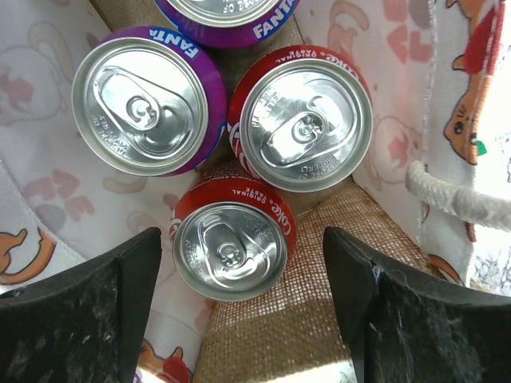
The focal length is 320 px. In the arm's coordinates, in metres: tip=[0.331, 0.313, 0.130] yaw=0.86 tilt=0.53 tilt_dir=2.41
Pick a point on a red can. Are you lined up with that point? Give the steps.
Red can: pixel (233, 227)
Spot straight below the gripper: (242, 231)
Gap right in the image ~ -0.003 m
Gap up in the image ~ 0.004 m
Image right, in the arm's axes = (cos(yaw), sin(yaw)) = (cos(0.86), sin(0.86)) = (0.652, 0.758)
Image up, in the arm's axes = (-sin(yaw), cos(yaw)) = (-0.758, 0.652)
Move = gap right * image right + gap up * image up = -0.003 * (0.652, 0.758) + 0.004 * (-0.758, 0.652) = (-0.005, 0.000) m
New position = tip + move = (0.331, 0.313) + (-0.005, 0.000) = (0.326, 0.313) m
Distance to move = sqrt((-0.005)**2 + 0.000**2) = 0.005 m
Lined up (within 0.02 m)? 0.005 < 0.02, so yes
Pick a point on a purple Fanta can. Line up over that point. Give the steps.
Purple Fanta can: pixel (227, 24)
Spot straight below the gripper: (242, 231)
Gap right in the image ~ -0.003 m
Gap up in the image ~ 0.087 m
Image right, in the arm's axes = (cos(yaw), sin(yaw)) = (cos(0.86), sin(0.86)) = (0.652, 0.758)
Image up, in the arm's axes = (-sin(yaw), cos(yaw)) = (-0.758, 0.652)
Move = gap right * image right + gap up * image up = -0.003 * (0.652, 0.758) + 0.087 * (-0.758, 0.652) = (-0.068, 0.054) m
New position = tip + move = (0.331, 0.313) + (-0.068, 0.054) = (0.263, 0.367) m
Distance to move = sqrt((-0.068)**2 + 0.054**2) = 0.087 m
Lined up before moving (within 0.02 m)? 0.087 >= 0.02, so no
